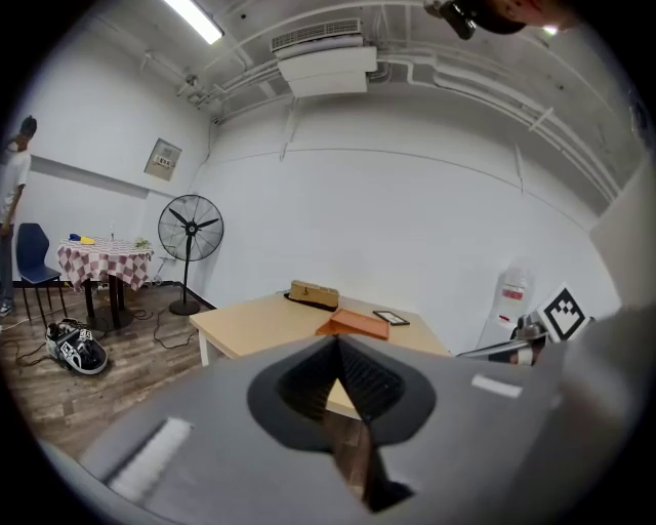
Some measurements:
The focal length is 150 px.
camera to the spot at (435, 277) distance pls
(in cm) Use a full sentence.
The camera sees the spot at (435, 277) at a depth of 109.5 centimetres.

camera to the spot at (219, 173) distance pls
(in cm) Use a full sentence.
The camera sees the spot at (219, 173) at a depth of 182.8 centimetres.

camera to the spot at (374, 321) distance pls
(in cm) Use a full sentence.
The camera sees the spot at (374, 321) at a depth of 65.4 centimetres.

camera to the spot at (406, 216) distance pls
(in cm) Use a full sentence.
The camera sees the spot at (406, 216) at a depth of 117.1 centimetres.

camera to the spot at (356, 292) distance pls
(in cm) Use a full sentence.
The camera sees the spot at (356, 292) at a depth of 126.7 centimetres.

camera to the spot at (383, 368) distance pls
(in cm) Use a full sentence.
The camera sees the spot at (383, 368) at a depth of 6.4 centimetres.

